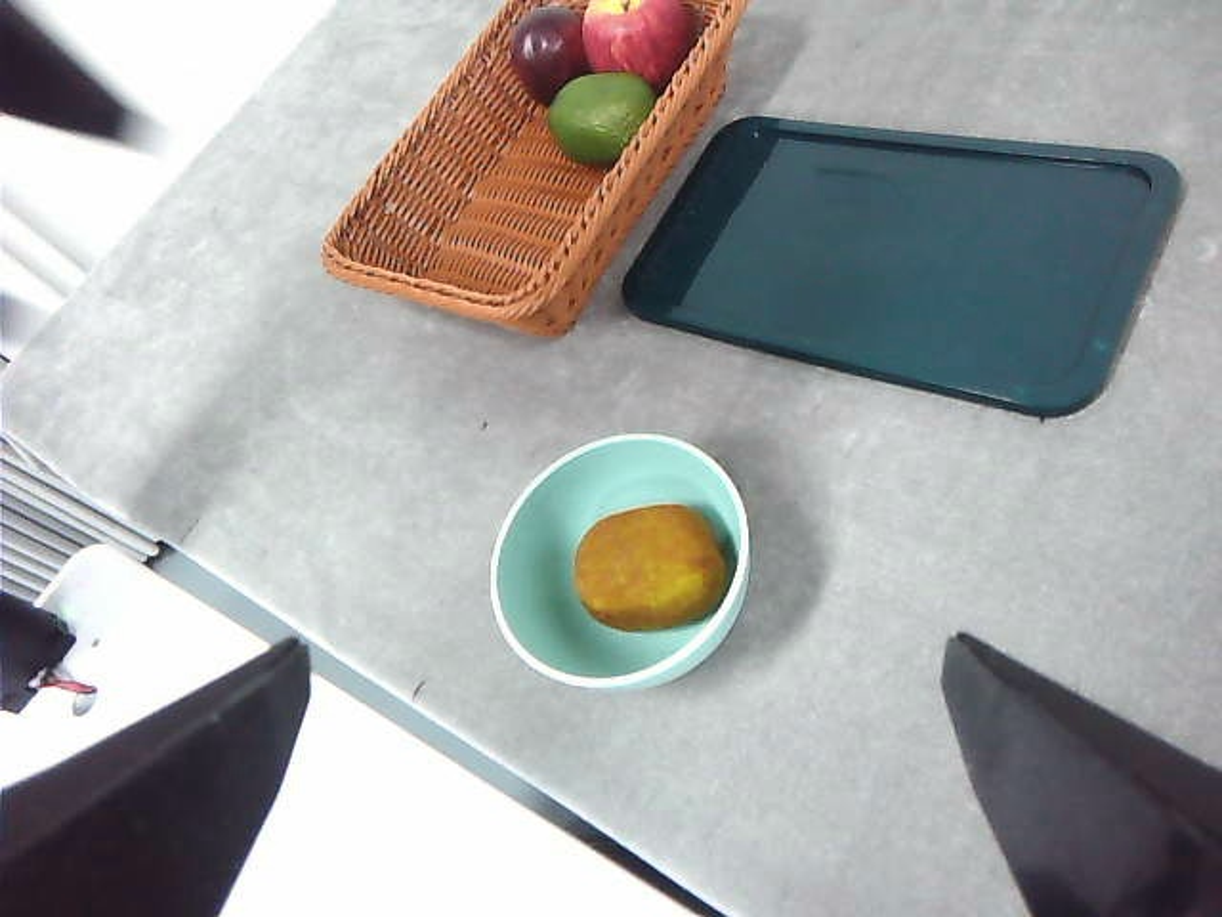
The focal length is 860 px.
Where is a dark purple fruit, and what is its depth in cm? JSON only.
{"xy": [550, 46], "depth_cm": 57.5}
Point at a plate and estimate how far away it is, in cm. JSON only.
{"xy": [898, 256], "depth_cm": 46.6}
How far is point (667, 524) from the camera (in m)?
0.388
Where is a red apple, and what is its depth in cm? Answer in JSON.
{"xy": [638, 29], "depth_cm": 53.7}
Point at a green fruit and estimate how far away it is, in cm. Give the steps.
Location: (602, 113)
Endpoints: (567, 156), (624, 73)
Size in pixels = √((624 − 567)² + (156 − 73)²) = 101 px
Actual size ≈ 6.1 cm
Distance = focal length × actual size / size in pixels = 860 × 6.1 / 101 = 51.9 cm
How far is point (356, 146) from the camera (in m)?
0.717
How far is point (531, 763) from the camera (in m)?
0.400
